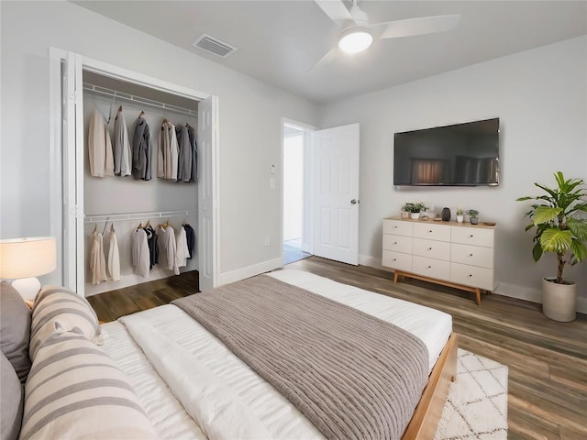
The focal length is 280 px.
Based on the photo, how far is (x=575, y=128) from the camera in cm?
262

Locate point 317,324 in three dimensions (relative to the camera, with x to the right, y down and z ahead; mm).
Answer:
(114, 490, 1301)

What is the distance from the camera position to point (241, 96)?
3418 millimetres

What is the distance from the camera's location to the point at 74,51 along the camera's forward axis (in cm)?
219

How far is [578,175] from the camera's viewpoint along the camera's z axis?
2.62m

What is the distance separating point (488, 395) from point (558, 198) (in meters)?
1.96

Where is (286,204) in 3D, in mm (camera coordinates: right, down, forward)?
(-168, -370, 6762)

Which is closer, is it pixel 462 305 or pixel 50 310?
pixel 50 310

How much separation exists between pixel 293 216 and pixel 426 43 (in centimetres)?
460

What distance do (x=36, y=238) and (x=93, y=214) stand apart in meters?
1.58

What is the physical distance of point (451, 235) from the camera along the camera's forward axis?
296 centimetres

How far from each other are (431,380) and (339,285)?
757mm

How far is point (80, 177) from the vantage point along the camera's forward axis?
6.86ft

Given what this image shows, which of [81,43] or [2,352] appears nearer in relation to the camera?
[2,352]

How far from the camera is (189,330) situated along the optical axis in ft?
4.12

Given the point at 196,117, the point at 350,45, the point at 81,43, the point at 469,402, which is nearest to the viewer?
the point at 469,402

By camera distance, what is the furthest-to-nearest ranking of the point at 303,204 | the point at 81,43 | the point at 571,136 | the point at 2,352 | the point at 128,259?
1. the point at 303,204
2. the point at 128,259
3. the point at 571,136
4. the point at 81,43
5. the point at 2,352

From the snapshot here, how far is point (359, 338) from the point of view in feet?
3.86

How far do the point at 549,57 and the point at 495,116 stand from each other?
637 millimetres

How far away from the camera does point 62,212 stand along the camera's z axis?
2.09 meters

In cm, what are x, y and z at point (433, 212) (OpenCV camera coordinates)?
(180, -10, 356)

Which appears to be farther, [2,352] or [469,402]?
[469,402]

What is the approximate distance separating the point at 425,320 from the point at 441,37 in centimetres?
261
